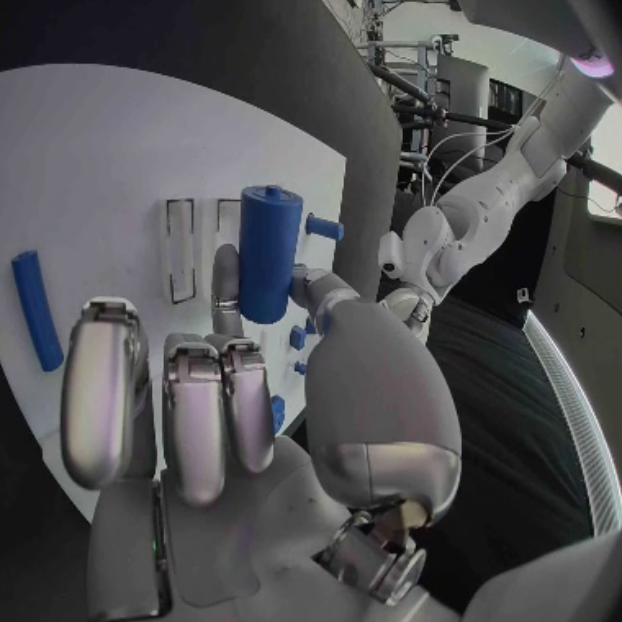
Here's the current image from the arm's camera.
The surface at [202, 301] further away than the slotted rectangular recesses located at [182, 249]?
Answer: Yep
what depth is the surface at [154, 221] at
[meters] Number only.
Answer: 0.109
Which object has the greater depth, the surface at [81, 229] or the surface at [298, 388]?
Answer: surface at [298, 388]
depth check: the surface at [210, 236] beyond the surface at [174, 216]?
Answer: Yep
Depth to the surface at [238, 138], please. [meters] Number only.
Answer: 0.144
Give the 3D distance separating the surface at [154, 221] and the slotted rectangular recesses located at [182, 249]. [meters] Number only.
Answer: 0.023
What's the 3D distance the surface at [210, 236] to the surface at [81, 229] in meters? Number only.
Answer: 0.082
